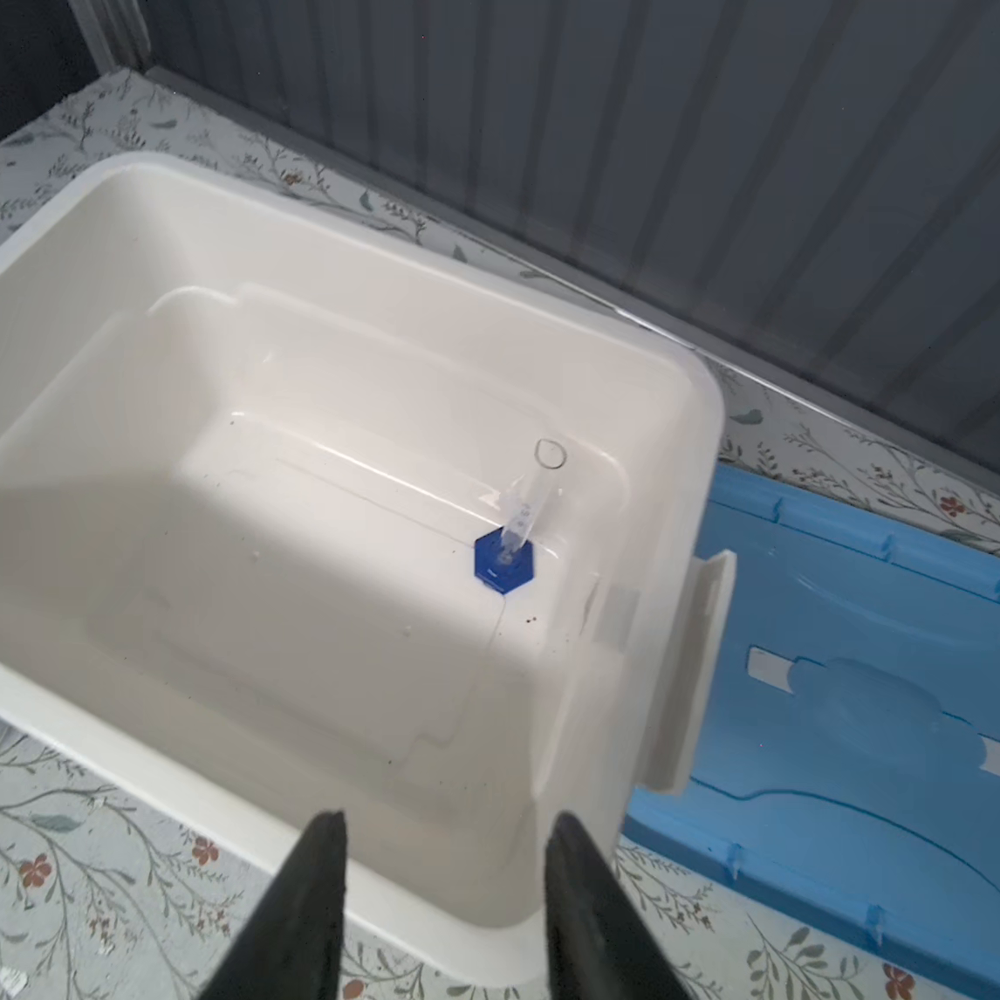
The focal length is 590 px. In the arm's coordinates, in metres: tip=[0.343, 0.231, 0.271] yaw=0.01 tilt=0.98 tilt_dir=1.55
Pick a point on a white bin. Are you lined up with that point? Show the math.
White bin: at (49, 362)
Where the gripper would land if lowered straight down: (421, 860)
Gap right in the image ≈ -0.193 m
Gap up in the image ≈ 0.204 m
Image right, in the arm's axes = (cos(yaw), sin(yaw)) = (cos(0.01), sin(0.01)) = (1.000, 0.010)
Image up, in the arm's axes = (-sin(yaw), cos(yaw)) = (-0.010, 1.000)
Move = gap right × image right + gap up × image up = -0.193 × (1.000, 0.010) + 0.204 × (-0.010, 1.000) = (-0.195, 0.202) m
Goal = tip + move = (0.343, 0.231) + (-0.195, 0.202) = (0.148, 0.433) m
Distance to move = √((-0.195)² + 0.202²) = 0.281 m
Lined up (within 0.02 m)? 0.281 ≥ 0.02, so no
